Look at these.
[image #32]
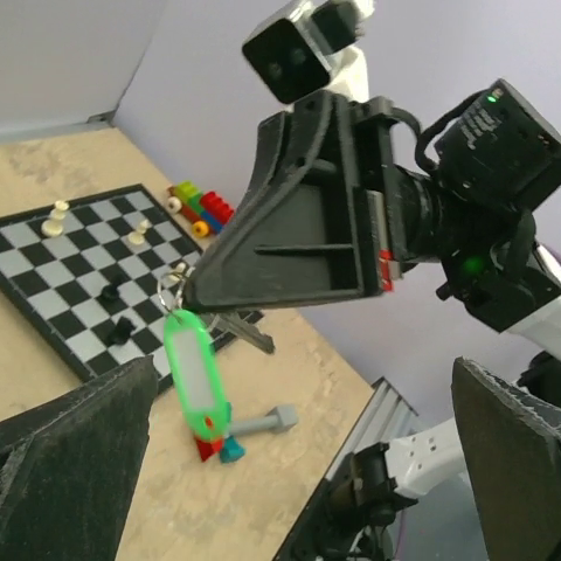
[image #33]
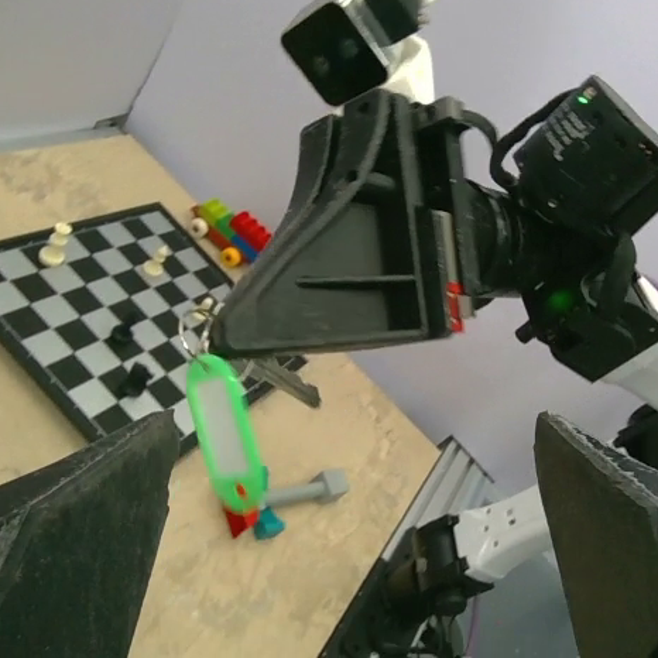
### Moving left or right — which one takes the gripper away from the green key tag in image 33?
Right.

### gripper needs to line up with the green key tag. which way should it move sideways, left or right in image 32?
Left.

